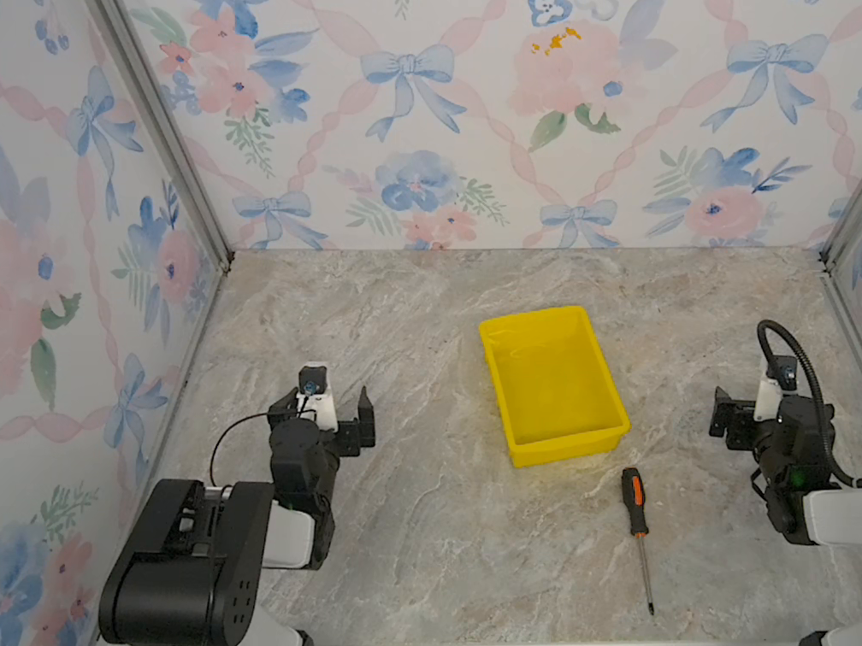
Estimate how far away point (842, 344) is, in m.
1.102
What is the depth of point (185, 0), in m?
0.886
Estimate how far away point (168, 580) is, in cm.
46.2
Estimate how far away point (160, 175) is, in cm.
106.3
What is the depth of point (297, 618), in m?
0.823
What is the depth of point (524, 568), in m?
0.861
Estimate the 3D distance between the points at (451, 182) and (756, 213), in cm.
56.9
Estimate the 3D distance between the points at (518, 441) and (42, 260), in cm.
63.8
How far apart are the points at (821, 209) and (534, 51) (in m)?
0.631
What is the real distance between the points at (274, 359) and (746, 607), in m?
0.800
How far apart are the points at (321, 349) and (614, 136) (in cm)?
60.9
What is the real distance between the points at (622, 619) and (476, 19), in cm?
84.7
